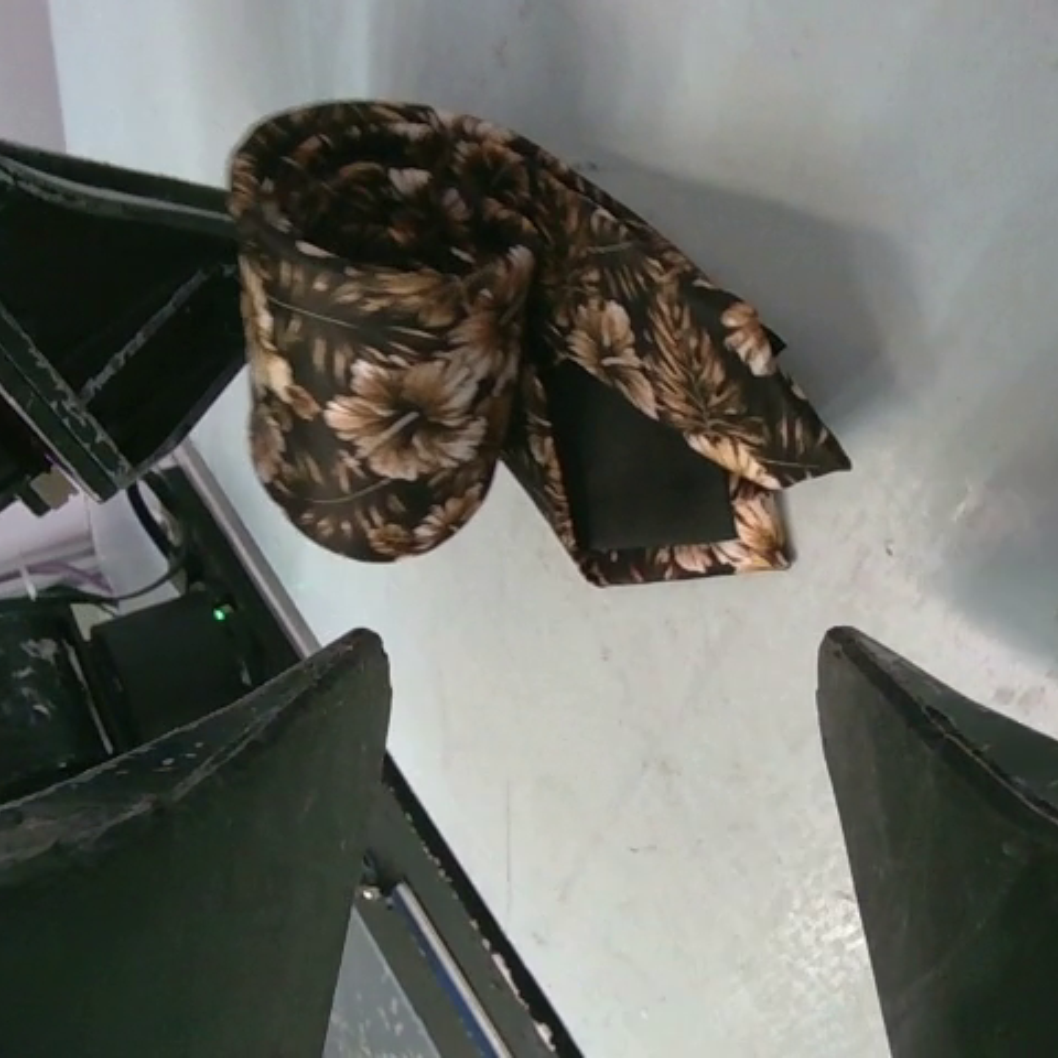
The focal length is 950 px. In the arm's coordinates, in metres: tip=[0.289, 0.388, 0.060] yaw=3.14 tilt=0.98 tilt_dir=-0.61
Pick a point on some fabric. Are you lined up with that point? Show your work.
Fabric: pixel (488, 325)
Where the gripper would land if it went straight down: (784, 568)
Offset right in the picture ≈ -0.049 m
Offset up in the picture ≈ 0.042 m
Picture right, in the arm's axes = (cos(yaw), sin(yaw)) = (cos(3.14), sin(3.14)) = (-1.000, 0.002)
Picture up, in the arm's axes = (-sin(yaw), cos(yaw)) = (-0.002, -1.000)
Move = offset right × picture right + offset up × picture up = -0.049 × (-1.000, 0.002) + 0.042 × (-0.002, -1.000) = (0.049, -0.042) m
New position = tip + move = (0.289, 0.388) + (0.049, -0.042) = (0.338, 0.346) m
Distance to move = √(0.049² + (-0.042)²) = 0.065 m
Lined up (within 0.02 m)? 0.065 ≥ 0.02, so no
